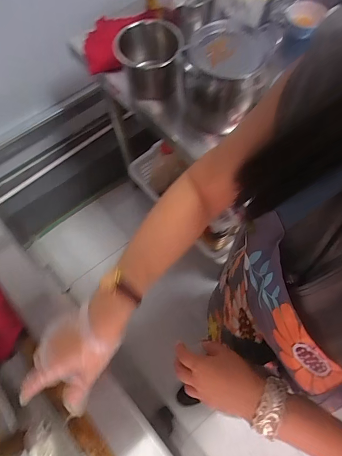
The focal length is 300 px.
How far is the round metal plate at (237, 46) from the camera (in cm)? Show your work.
Edge pixels: (188, 50), (275, 50)
Physical size ≈ 17.8 cm
Size in pixels = 275 - 188 = 87 px
Depth = focal length * physical size / size in pixels = 300 * 17.8 / 87 = 61.4 cm
